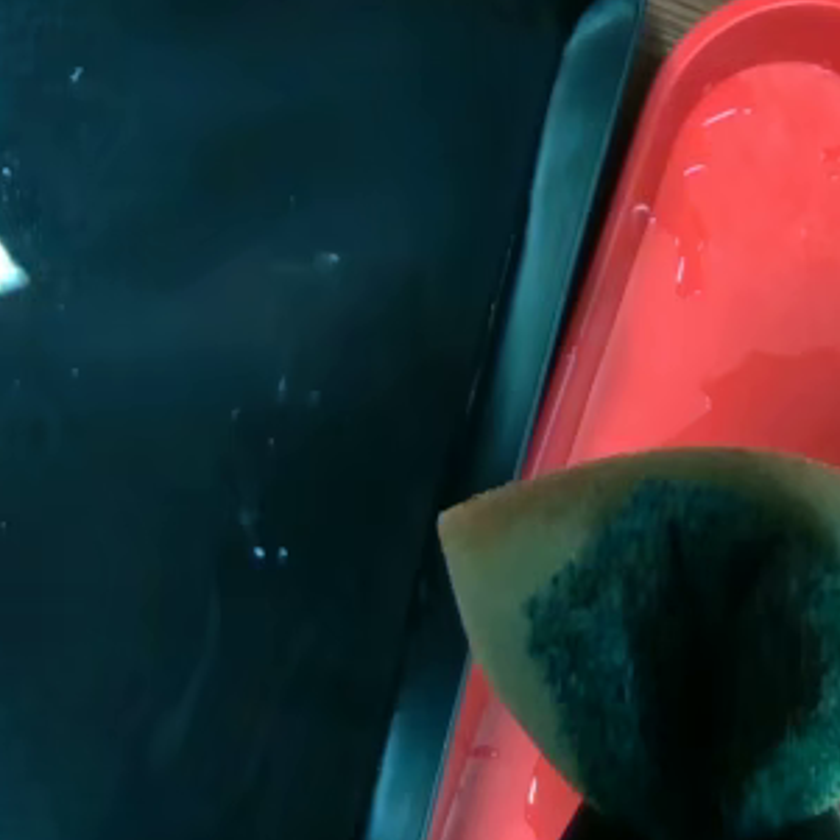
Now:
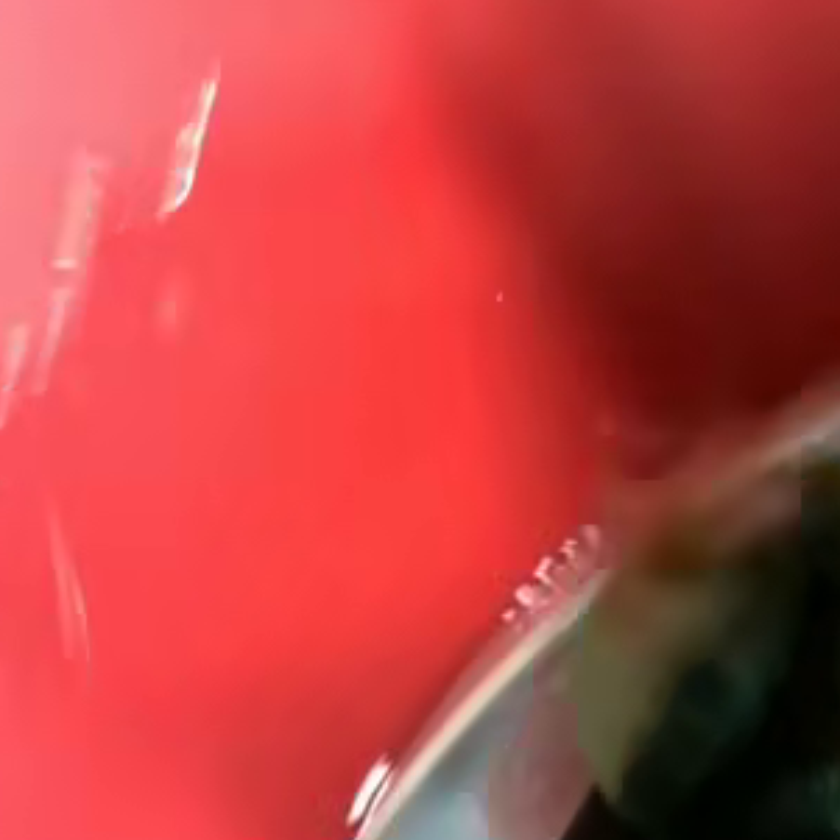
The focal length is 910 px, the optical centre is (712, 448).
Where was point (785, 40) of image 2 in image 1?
out of view
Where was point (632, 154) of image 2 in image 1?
out of view
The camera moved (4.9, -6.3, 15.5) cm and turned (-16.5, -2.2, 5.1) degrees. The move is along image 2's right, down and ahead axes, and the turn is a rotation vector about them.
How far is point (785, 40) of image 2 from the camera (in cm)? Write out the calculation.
Match in image 1: out of view, so can't triangulate
Estimated depth ≈ 7.8 cm
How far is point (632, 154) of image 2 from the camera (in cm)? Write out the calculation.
Match in image 1: out of view, so can't triangulate
Estimated depth ≈ 7.8 cm
